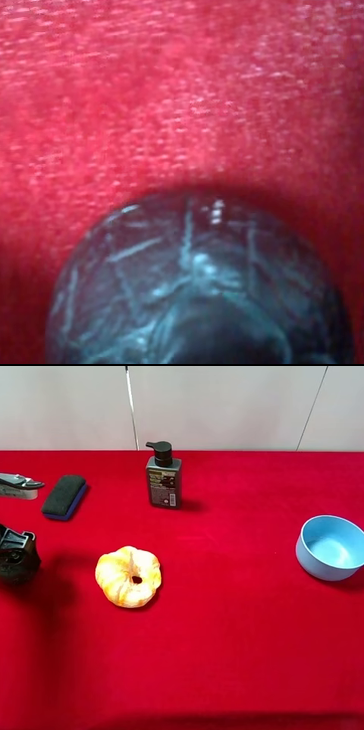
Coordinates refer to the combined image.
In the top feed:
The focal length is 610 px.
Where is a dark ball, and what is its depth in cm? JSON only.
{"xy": [190, 293], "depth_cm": 10.5}
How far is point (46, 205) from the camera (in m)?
0.150
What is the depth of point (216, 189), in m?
0.150
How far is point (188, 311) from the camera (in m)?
0.104
